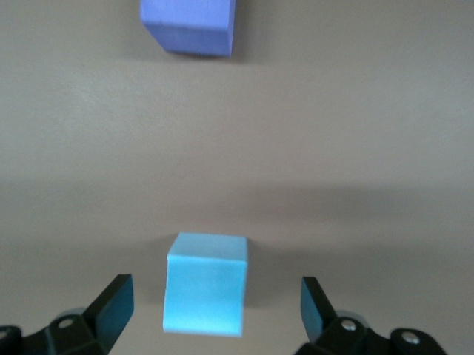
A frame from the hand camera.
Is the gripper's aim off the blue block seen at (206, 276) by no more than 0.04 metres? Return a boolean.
true
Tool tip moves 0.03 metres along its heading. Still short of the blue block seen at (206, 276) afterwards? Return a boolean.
true
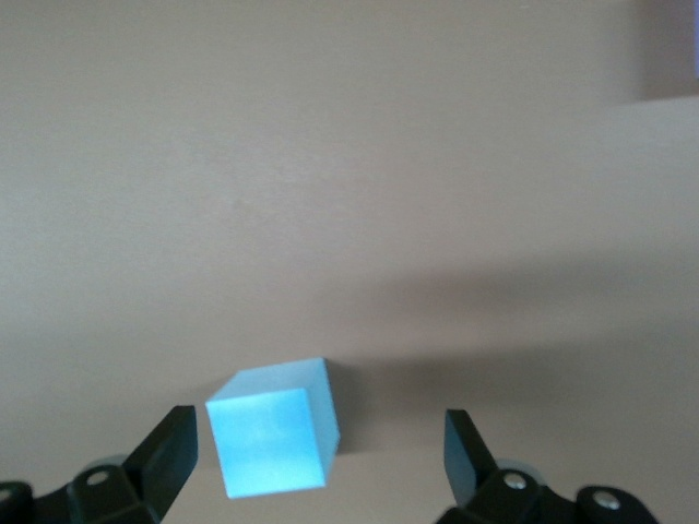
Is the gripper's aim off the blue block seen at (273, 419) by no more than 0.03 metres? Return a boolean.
false
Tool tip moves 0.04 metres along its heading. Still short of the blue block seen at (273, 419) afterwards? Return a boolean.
true
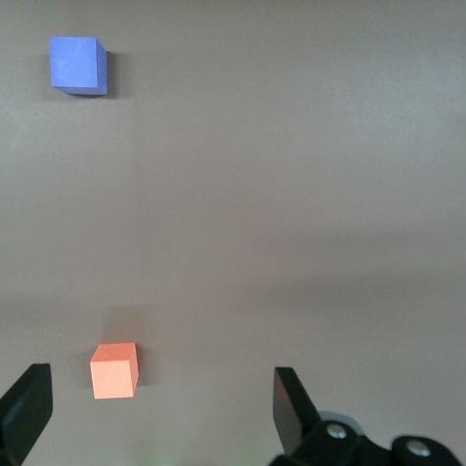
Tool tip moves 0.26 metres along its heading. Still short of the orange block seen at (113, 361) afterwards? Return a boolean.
true
